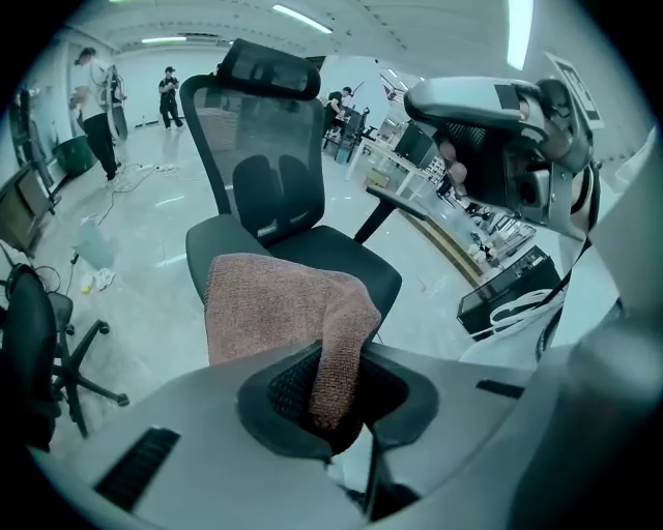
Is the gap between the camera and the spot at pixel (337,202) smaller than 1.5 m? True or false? false
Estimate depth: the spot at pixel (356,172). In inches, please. I'd say 125.2 in.
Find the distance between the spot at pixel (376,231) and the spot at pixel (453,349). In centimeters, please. Approximately 150.4 cm.
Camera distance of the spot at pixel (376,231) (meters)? The spot at pixel (376,231) sits about 1.834 m away.
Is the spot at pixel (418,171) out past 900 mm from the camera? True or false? true
